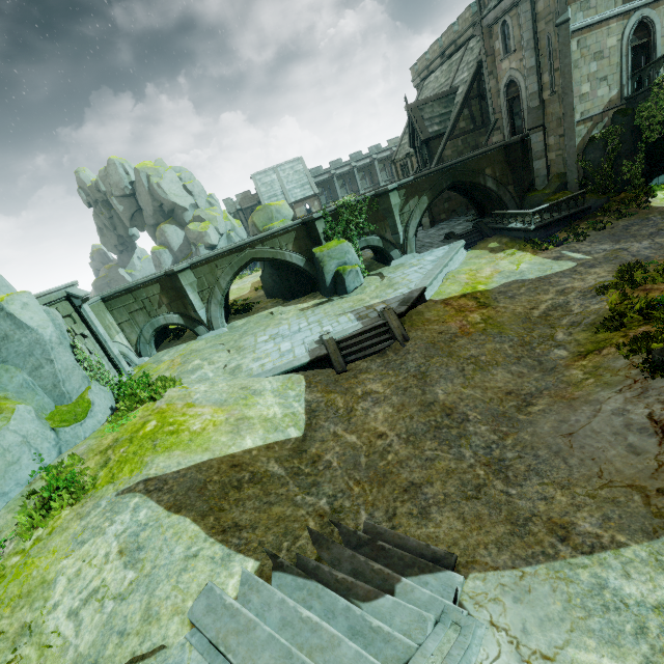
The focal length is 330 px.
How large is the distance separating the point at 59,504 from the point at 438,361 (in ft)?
40.3

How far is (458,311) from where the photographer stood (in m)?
15.4

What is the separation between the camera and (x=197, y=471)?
9.16 meters

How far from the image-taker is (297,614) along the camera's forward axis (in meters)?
5.55

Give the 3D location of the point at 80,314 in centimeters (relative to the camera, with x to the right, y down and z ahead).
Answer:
(-1361, -93, 1795)

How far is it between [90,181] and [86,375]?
187ft

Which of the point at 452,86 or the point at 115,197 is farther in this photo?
the point at 115,197

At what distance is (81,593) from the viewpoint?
6.83 m

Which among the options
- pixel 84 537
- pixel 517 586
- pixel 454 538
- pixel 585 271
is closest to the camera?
pixel 517 586

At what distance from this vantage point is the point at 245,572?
655 cm

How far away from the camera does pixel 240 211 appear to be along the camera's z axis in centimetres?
5425

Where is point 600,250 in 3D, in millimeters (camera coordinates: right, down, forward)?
(13846, -4205, 17141)

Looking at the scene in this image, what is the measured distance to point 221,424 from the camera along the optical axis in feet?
36.5

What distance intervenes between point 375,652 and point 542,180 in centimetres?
2724

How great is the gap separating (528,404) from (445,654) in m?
6.89

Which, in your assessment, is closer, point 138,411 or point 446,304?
point 138,411

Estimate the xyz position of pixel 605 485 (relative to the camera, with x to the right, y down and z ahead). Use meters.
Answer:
(5.37, 3.01, 6.53)

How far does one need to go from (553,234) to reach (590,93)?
27.5 feet

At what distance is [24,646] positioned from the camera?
6363mm

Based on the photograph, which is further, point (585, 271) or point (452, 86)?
point (452, 86)

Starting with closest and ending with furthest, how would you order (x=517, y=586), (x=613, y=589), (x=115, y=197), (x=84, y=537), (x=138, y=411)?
1. (x=613, y=589)
2. (x=517, y=586)
3. (x=84, y=537)
4. (x=138, y=411)
5. (x=115, y=197)

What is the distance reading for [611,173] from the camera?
2050 centimetres

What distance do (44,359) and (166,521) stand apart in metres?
8.28
